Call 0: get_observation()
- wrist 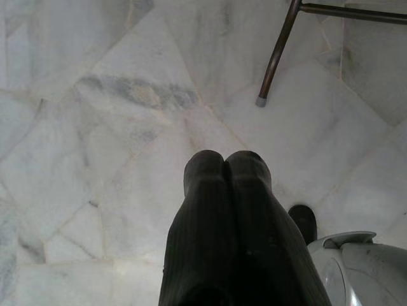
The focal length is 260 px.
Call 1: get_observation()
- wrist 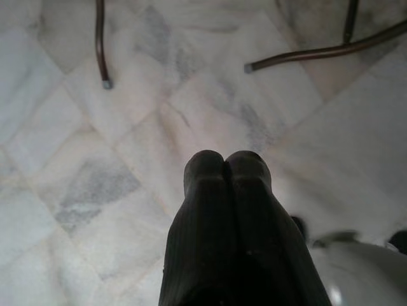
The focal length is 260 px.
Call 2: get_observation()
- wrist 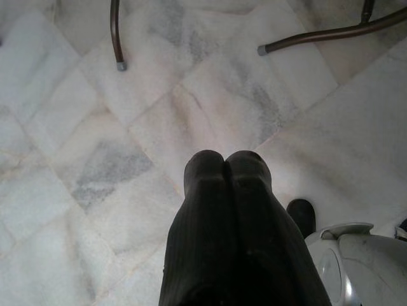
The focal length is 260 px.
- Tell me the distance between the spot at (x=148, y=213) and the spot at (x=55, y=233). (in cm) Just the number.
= 26.2
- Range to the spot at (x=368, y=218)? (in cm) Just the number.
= 56.1
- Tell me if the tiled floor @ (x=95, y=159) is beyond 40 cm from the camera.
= yep
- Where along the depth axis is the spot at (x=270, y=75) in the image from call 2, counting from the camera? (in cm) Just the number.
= 61.4
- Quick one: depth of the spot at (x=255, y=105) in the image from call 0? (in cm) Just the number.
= 58.4
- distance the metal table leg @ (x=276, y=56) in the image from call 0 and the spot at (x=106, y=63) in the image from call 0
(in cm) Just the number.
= 43.7
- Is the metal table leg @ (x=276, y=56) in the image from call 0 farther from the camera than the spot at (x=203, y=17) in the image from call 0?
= nope
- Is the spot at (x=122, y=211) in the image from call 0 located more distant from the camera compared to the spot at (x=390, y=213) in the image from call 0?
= yep
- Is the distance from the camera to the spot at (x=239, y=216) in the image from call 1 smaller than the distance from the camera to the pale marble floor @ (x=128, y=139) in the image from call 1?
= yep
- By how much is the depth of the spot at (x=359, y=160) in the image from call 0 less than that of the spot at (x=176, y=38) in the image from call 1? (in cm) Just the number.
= 11.2
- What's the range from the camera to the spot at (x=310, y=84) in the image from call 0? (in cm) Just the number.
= 57.0
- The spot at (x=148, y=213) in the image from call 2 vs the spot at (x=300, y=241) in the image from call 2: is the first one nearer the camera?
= nope
